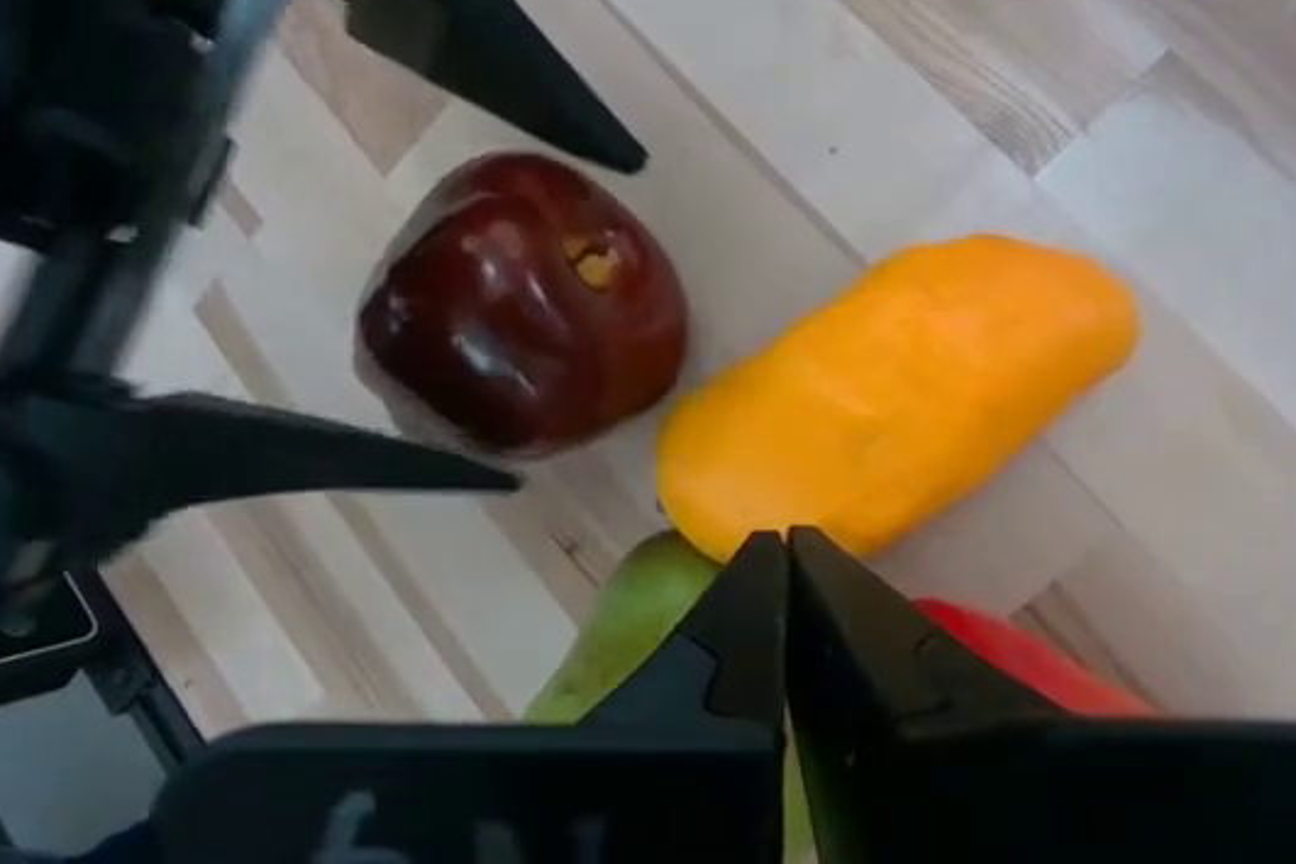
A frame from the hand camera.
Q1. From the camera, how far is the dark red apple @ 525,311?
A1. 6.8 in

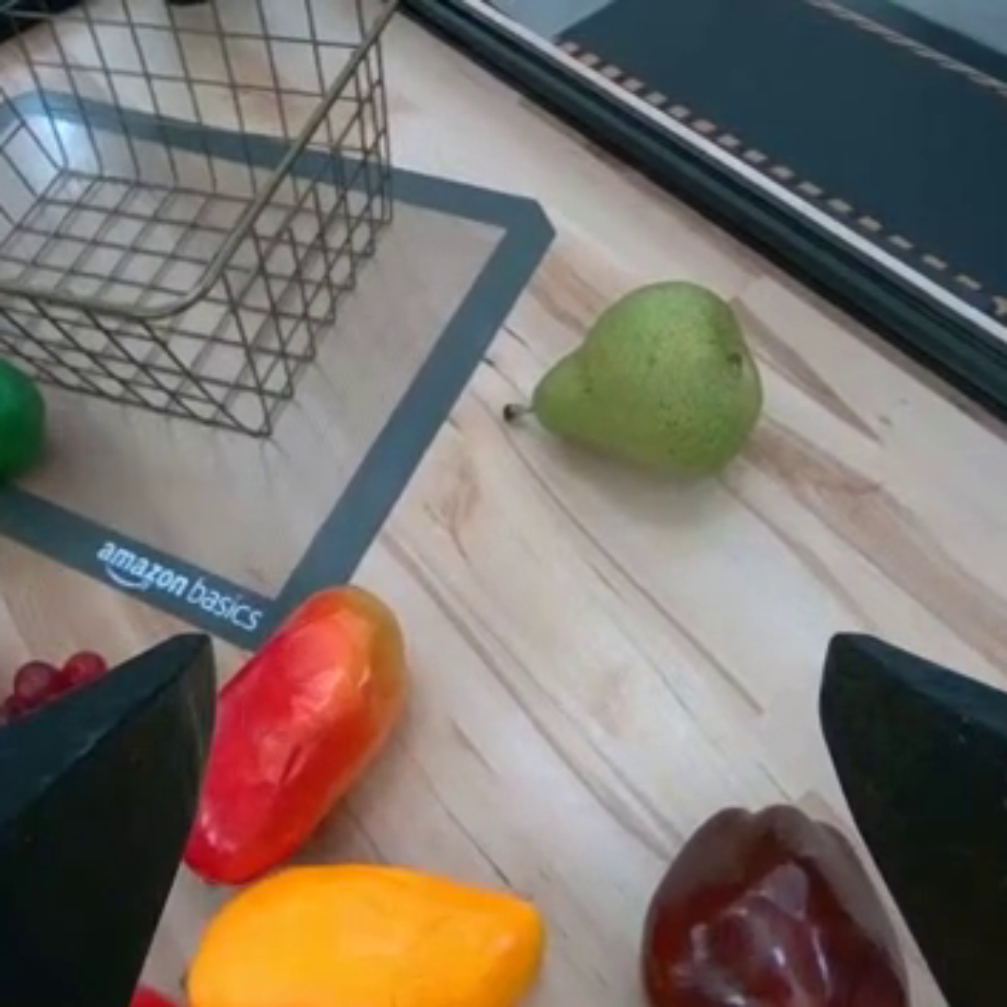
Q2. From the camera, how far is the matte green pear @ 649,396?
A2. 14.5 in

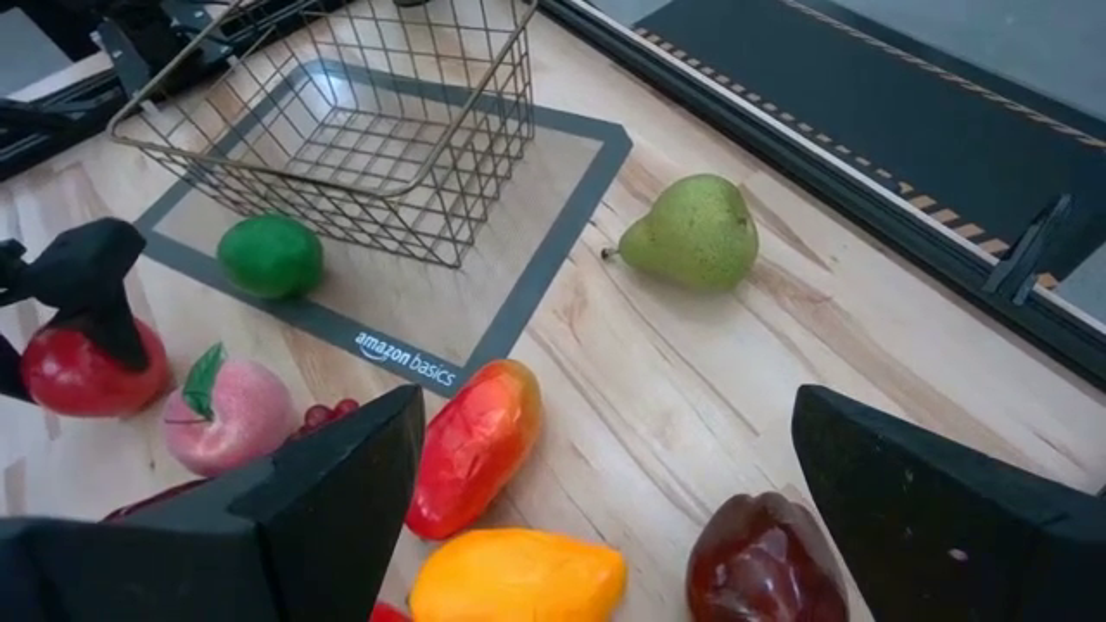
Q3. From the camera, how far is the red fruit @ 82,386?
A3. 14.6 in

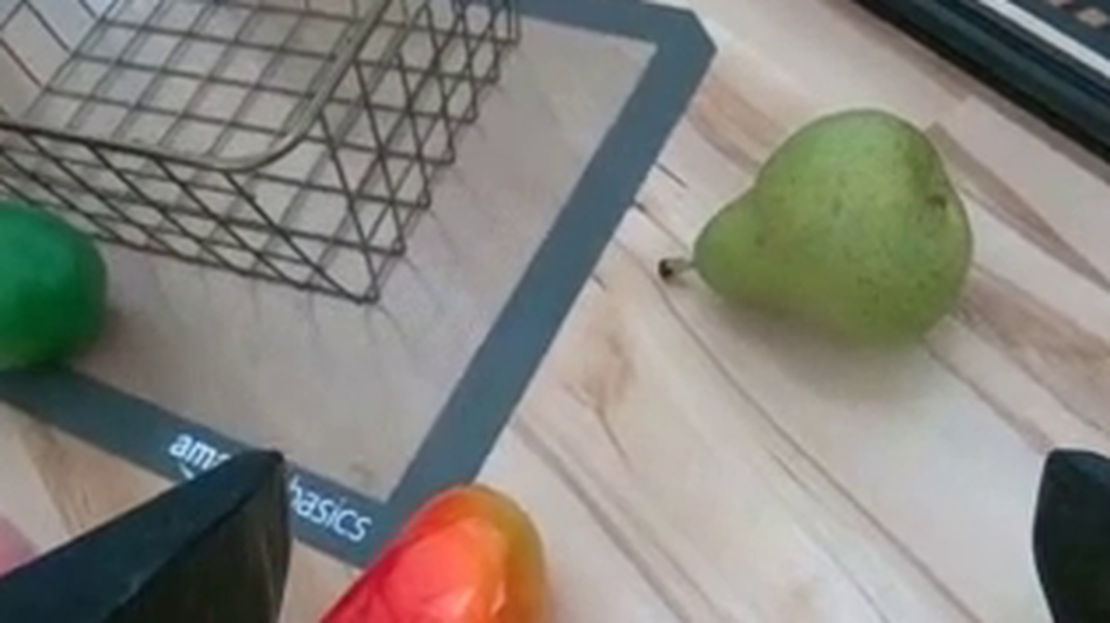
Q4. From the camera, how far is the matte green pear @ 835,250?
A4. 14.8 in

